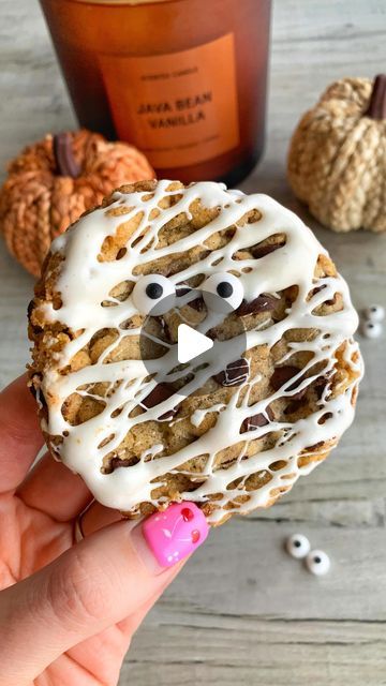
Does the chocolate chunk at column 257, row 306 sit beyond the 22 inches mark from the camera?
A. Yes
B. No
B.
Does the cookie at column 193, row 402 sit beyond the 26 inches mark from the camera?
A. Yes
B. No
B.
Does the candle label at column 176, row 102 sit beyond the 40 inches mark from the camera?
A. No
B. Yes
A.
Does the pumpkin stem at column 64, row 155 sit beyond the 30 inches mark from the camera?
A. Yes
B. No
B.
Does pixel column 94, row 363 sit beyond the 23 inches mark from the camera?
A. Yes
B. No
B.
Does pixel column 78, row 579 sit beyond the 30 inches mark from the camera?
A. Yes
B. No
B.
